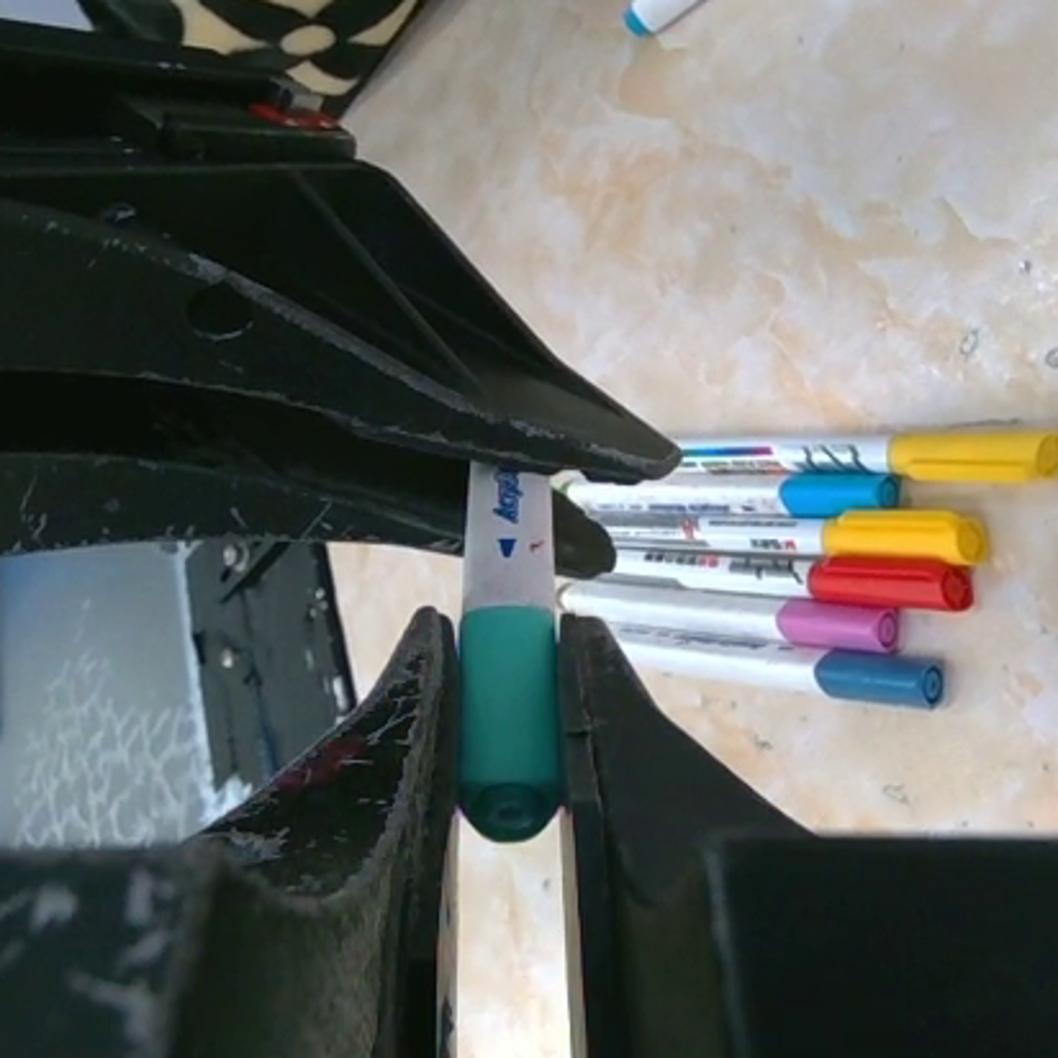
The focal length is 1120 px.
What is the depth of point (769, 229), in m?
0.34
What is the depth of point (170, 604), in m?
0.60
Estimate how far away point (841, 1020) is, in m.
0.03
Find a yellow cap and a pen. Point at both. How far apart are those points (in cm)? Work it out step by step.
Yellow cap: pixel (871, 532), depth: about 28.1 cm
Pen: pixel (802, 622), depth: about 29.3 cm
Offset across the image: about 2.8 cm
Depth offset = 29.3 - 28.1 = 1.2 cm
Straight-line distance = sqrt(offset across the image^2 + depth offset^2) = sqrt(2.8^2 + 1.2^2) = 3.0 cm
